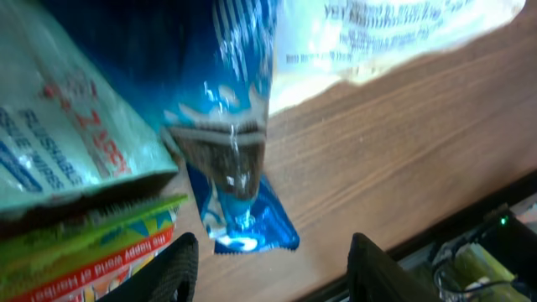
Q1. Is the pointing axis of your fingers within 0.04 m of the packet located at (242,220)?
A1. Yes.

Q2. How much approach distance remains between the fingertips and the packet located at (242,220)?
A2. About 0.038 m, forward only.

